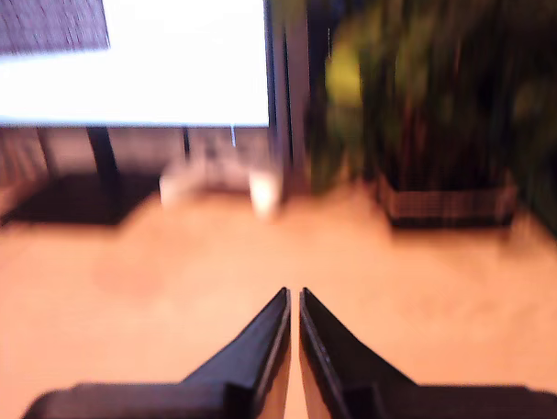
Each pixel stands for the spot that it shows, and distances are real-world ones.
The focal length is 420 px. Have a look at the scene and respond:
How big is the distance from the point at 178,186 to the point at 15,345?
24.7cm

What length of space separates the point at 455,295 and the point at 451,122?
19.7cm

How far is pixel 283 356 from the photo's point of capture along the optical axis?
106 millimetres

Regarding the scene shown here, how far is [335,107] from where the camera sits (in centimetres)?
45.2

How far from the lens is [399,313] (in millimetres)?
293

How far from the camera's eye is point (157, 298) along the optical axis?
0.33 m

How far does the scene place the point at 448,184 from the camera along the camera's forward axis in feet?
1.48

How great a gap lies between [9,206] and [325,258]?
1.253 feet

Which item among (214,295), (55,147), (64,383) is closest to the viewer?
(64,383)

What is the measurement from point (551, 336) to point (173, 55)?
0.38 metres

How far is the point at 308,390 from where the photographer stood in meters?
0.11

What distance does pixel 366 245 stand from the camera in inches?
14.44

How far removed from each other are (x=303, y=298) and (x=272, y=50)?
31.6 centimetres

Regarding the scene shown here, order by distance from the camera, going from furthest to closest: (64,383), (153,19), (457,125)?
(457,125) → (153,19) → (64,383)

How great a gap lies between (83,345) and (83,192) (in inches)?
10.27

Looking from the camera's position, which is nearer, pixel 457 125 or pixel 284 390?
pixel 284 390

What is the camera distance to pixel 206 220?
430 millimetres

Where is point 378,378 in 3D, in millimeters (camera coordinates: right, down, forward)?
(19, 32, 79)

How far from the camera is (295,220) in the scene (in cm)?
41.3

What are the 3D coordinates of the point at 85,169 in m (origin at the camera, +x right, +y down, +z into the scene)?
(-0.260, -0.054, 0.572)

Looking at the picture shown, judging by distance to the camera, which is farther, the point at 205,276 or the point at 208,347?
the point at 205,276

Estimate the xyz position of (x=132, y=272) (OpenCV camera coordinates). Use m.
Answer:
(-0.126, 0.054, 0.364)

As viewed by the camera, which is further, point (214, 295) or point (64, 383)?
point (214, 295)
